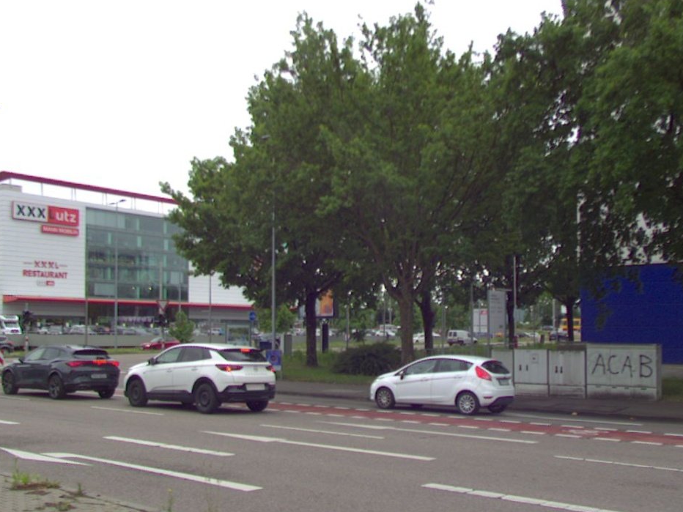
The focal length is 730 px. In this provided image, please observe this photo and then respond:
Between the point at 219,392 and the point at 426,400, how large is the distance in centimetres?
536

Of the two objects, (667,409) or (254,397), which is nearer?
(254,397)

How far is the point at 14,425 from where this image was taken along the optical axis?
43.8 ft

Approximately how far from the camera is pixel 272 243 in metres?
31.0

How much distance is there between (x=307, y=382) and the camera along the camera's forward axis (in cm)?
2940

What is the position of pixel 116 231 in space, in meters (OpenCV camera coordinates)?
(-18.49, -1.90, 59.91)

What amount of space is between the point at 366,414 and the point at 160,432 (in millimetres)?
6638

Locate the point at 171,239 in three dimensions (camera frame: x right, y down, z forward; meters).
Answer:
(-8.73, -0.84, 37.58)

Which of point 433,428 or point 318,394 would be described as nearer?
point 433,428

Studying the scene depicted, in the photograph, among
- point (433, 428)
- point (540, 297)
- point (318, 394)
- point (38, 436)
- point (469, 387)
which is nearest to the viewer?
point (38, 436)

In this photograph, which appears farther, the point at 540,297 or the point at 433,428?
the point at 540,297

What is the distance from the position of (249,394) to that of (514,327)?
33.9 meters

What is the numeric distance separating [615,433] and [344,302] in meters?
30.1

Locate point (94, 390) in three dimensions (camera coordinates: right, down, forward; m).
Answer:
(-6.93, 3.66, 20.11)

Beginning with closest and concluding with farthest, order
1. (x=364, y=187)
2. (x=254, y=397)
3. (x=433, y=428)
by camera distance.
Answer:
1. (x=433, y=428)
2. (x=254, y=397)
3. (x=364, y=187)

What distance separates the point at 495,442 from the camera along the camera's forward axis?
12.0m

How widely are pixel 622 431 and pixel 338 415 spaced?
6.34 m

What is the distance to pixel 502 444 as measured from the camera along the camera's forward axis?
11685 millimetres

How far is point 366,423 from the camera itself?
15.5 meters

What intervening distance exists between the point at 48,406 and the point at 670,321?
92.1 ft

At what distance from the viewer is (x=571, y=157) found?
2027cm

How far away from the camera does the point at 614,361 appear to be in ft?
70.5

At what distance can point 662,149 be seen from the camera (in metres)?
18.8
